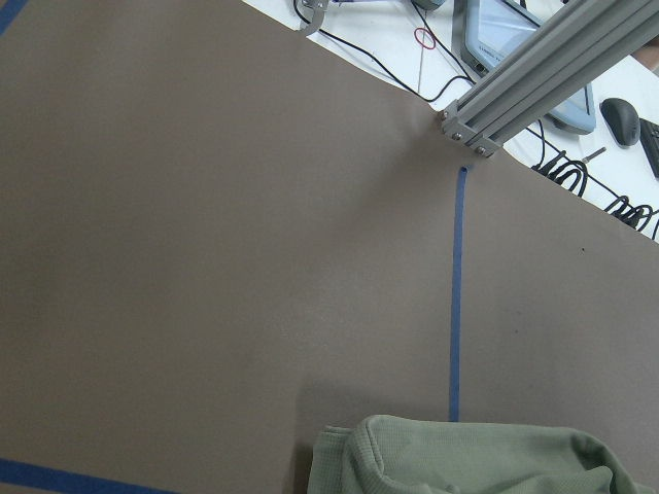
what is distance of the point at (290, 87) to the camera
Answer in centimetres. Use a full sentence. Measured from the camera, the point at (290, 87) is 42.4 cm away.
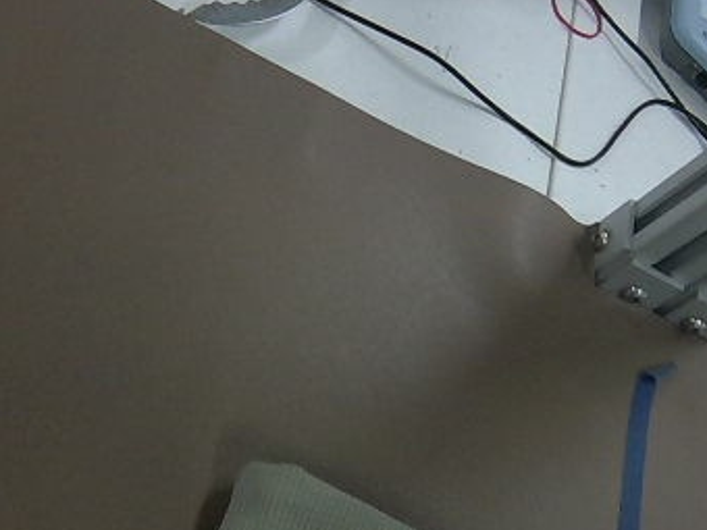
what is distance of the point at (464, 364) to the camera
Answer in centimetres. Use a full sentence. Measured from the camera, the point at (464, 364) is 33.7 cm away.
